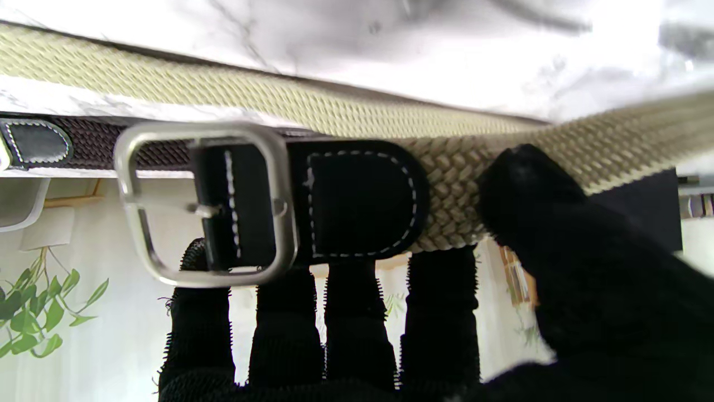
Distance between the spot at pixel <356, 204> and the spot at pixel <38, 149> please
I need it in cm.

24.2

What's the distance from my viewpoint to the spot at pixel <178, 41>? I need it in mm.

125

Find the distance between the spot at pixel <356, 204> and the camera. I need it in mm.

83

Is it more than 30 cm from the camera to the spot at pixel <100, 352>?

yep

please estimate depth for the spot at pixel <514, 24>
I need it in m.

0.125

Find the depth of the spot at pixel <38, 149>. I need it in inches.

7.8

